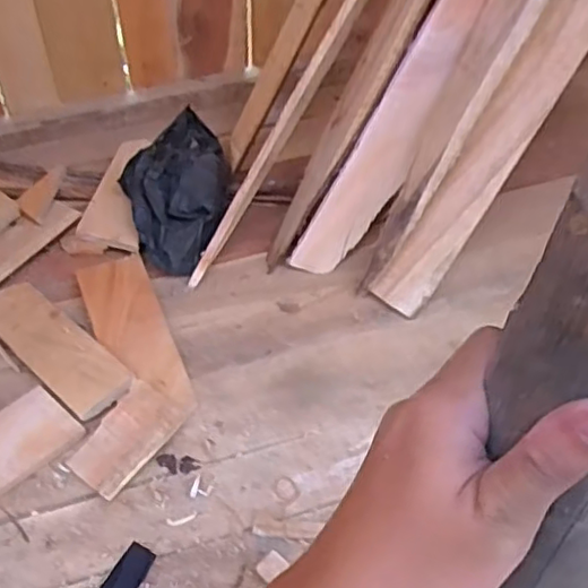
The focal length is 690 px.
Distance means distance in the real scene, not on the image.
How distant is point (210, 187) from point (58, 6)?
383 millimetres

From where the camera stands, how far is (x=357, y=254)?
101.3 centimetres

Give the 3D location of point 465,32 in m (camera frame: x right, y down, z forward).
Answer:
(0.179, -0.283, 0.908)

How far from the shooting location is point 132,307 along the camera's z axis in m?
0.904

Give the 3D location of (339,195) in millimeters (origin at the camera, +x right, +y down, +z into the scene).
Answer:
(48, -119, 975)

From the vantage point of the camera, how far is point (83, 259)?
97.6 centimetres

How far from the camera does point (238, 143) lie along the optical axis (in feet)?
3.597

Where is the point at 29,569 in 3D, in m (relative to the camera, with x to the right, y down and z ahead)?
(-0.284, 0.297, 0.673)

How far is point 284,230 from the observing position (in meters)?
1.011

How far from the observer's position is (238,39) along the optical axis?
4.128 feet

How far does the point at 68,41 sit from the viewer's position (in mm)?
1142

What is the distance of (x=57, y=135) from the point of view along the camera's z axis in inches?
44.78

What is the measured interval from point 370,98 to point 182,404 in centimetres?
43.6

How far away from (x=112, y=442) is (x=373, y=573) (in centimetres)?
59.3

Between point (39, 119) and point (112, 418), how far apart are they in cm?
62.7

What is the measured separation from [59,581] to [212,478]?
0.675 ft

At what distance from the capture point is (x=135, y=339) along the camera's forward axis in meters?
0.861

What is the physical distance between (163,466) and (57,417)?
0.465 feet
